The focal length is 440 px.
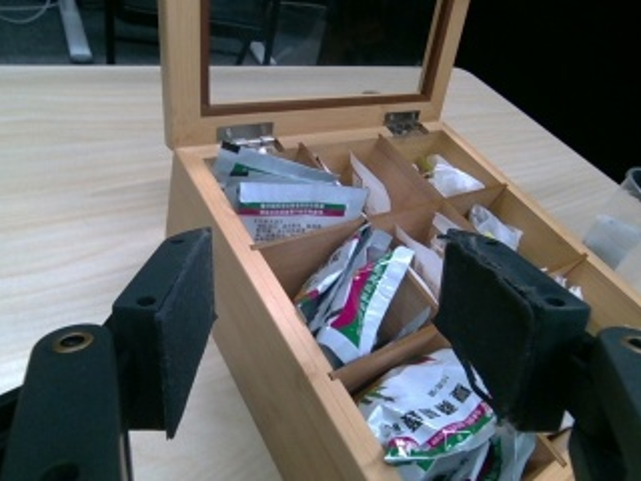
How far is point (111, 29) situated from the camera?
106.1cm

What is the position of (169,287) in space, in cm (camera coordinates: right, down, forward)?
(-2.7, 0.8, 7.5)

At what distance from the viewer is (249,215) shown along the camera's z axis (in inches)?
8.58

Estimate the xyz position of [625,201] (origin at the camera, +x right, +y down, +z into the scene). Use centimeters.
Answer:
(23.9, -3.1, 35.6)

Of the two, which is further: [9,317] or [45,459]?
[9,317]

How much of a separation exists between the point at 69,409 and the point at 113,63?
4.185ft

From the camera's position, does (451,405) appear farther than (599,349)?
Yes

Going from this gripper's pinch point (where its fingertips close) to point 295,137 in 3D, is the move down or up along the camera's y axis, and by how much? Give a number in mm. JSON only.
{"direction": "up", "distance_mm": 74}

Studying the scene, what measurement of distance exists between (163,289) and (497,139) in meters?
0.557

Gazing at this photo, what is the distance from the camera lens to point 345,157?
0.304 meters

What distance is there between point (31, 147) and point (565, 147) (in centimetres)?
61.8

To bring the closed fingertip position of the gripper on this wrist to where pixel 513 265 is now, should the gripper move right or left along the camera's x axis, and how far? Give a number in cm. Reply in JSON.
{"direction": "right", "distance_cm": 3.5}

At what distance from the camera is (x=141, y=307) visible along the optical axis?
2.73 inches

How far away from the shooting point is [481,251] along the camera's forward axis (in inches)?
3.64

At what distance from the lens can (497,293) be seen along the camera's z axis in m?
0.082

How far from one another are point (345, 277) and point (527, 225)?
171 millimetres

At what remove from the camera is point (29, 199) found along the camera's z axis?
27.2 centimetres

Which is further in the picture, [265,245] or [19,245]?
[19,245]

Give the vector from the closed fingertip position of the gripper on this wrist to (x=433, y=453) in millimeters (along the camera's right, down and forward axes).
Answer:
(38, 69, 43)

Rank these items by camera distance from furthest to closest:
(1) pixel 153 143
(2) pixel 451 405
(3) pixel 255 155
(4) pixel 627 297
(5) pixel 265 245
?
(1) pixel 153 143
(4) pixel 627 297
(3) pixel 255 155
(5) pixel 265 245
(2) pixel 451 405

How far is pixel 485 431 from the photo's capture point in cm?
17.1

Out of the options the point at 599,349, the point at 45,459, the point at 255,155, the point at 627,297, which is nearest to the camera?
the point at 45,459

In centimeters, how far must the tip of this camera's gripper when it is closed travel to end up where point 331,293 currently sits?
9.2

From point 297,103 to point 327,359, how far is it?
0.546 ft

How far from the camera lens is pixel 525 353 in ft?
0.241

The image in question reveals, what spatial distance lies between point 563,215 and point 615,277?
0.680ft

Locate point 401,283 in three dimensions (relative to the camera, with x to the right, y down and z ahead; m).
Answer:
(0.041, 0.022, 0.228)
